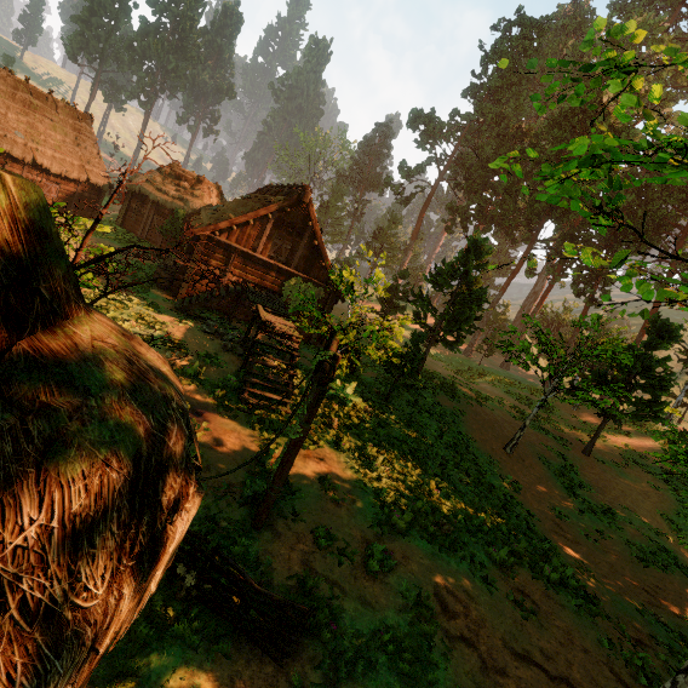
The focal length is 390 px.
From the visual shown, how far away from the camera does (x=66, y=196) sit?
3078 cm

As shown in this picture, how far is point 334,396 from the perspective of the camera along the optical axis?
14.8 m

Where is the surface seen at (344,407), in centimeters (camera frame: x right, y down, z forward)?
(3, 238, 1449)

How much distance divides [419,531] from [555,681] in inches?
143

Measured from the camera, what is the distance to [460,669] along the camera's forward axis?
682 centimetres

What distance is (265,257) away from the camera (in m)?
21.4

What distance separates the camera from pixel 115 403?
1.78 m

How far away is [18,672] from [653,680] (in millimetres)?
12424

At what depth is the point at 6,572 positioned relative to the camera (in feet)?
4.32

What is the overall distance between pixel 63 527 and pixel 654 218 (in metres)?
42.9

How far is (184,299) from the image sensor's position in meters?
19.1

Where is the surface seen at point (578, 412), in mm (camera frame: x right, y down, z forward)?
(18665, 5452, 30505)

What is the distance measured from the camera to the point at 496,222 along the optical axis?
132 feet

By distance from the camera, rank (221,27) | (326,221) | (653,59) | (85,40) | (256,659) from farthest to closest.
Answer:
(221,27) > (85,40) > (326,221) > (653,59) > (256,659)

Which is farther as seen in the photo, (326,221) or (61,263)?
(326,221)

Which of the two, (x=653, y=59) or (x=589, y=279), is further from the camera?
(x=653, y=59)

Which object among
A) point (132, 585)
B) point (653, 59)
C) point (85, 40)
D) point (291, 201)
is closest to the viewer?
point (132, 585)

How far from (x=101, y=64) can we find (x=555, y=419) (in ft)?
290

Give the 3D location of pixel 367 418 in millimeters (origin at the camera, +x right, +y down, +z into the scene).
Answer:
(879, 2750, 14291)

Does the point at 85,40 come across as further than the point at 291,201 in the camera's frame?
Yes

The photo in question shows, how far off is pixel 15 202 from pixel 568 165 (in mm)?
6731

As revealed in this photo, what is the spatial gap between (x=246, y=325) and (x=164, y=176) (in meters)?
18.6

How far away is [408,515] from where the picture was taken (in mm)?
9530
